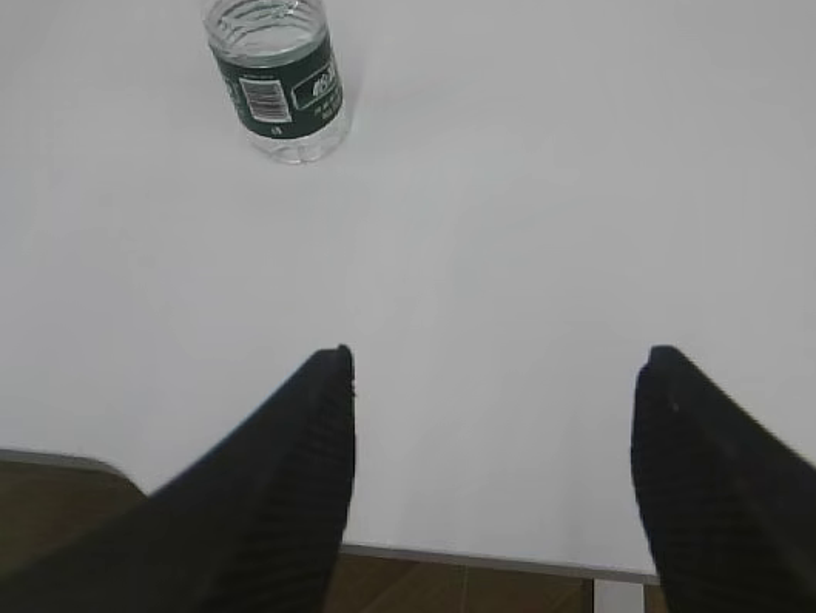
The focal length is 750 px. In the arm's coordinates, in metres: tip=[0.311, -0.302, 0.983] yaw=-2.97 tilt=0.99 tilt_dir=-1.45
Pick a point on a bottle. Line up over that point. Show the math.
Bottle: at (263, 6)
Spot straight below the gripper: (445, 568)
Error right in the image ≈ -0.088 m
Error up in the image ≈ 0.219 m
Image right, in the arm's axes = (cos(yaw), sin(yaw)) = (cos(-2.97), sin(-2.97)) = (-0.985, -0.171)
Image up, in the arm's axes = (-sin(yaw), cos(yaw)) = (0.171, -0.985)
Move = error right · image right + error up · image up = -0.088 · (-0.985, -0.171) + 0.219 · (0.171, -0.985) = (0.124, -0.201) m
Goal = tip + move = (0.311, -0.302) + (0.124, -0.201) = (0.435, -0.503) m
Distance to move = √(0.124² + (-0.201)²) = 0.236 m
Already lined up (within 0.02 m)? 0.236 ≥ 0.02, so no
